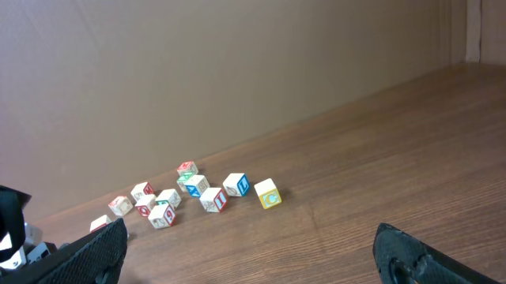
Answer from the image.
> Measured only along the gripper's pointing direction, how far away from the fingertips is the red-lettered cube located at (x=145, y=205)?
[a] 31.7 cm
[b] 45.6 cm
[a] 31.7 cm
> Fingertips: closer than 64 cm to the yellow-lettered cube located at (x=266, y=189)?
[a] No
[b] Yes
[b] Yes
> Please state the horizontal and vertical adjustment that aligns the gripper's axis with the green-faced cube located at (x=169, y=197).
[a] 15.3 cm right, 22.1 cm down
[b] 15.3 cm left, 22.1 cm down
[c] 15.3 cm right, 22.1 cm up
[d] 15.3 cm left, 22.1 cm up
[b] 15.3 cm left, 22.1 cm down
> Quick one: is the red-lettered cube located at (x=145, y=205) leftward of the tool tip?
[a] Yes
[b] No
[a] Yes
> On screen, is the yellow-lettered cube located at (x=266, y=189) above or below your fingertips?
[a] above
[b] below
[a] above
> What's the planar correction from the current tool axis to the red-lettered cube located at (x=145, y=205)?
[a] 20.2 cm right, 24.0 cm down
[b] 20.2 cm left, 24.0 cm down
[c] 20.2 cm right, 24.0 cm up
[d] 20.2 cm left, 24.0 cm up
[b] 20.2 cm left, 24.0 cm down
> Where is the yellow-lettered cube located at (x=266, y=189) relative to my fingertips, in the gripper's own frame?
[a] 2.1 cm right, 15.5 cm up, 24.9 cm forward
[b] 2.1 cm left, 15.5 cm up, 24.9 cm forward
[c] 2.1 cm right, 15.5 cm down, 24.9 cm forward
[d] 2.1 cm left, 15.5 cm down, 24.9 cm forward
[c] 2.1 cm right, 15.5 cm down, 24.9 cm forward
